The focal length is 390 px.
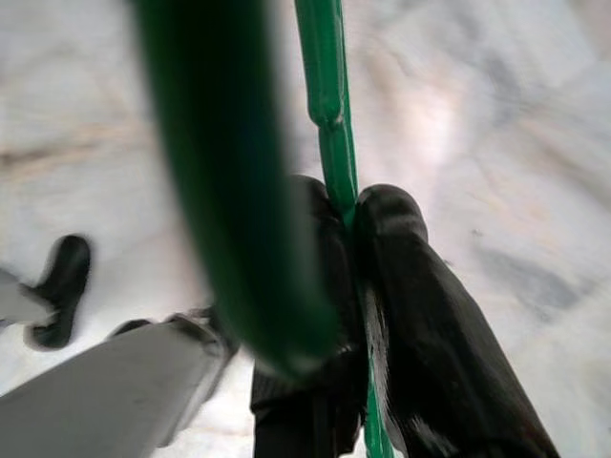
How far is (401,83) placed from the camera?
2.306 ft

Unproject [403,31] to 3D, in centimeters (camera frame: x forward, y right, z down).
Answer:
(71.6, 18.2, -36.4)

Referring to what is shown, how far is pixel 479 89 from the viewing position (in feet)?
2.327

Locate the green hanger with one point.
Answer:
[329,104]

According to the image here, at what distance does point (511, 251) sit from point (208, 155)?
69.5cm

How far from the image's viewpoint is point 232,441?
61.8 centimetres

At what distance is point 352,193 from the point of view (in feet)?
0.320

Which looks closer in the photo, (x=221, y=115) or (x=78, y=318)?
(x=221, y=115)

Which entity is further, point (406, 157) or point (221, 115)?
point (406, 157)

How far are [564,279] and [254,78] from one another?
73.7 centimetres

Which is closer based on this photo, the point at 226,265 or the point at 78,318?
the point at 226,265

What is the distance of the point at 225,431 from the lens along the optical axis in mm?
620

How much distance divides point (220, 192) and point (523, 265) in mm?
702

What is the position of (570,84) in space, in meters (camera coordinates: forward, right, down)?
(0.745, 0.513, -0.277)

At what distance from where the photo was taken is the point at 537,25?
75.0 centimetres

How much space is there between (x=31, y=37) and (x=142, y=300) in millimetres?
609

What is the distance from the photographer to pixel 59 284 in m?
0.624

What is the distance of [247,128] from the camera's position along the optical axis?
99 millimetres
